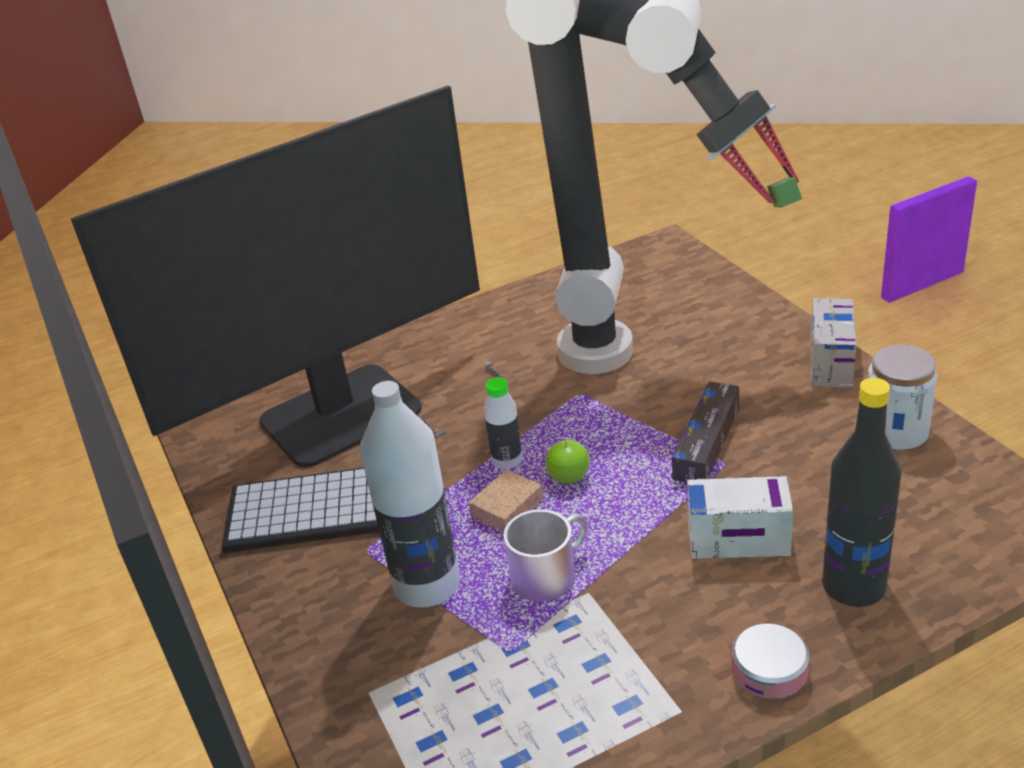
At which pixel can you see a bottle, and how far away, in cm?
(502,425), 157.0 cm

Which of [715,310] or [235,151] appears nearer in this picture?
[715,310]

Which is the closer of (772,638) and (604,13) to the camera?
(772,638)

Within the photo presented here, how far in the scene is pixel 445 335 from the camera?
6.298 feet

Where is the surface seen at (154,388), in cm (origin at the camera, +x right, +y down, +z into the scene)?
(-49.3, 0.6, 155.0)

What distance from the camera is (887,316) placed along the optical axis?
340.0cm

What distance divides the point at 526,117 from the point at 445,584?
12.190 ft

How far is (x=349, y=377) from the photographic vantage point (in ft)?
6.006

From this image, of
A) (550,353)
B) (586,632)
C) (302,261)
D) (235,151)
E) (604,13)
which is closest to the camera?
(586,632)

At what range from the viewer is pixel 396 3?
184.42 inches

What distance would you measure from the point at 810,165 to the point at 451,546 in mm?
3266

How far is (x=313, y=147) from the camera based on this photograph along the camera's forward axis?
5.009 ft

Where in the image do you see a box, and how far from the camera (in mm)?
(705, 432), 1570 mm

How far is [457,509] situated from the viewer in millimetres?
1558

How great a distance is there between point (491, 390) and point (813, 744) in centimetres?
117.0

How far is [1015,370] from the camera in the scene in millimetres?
3124

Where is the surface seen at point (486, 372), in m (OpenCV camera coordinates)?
(-0.041, -0.019, 1.819)

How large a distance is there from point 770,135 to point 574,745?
867mm

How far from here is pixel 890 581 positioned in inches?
54.03
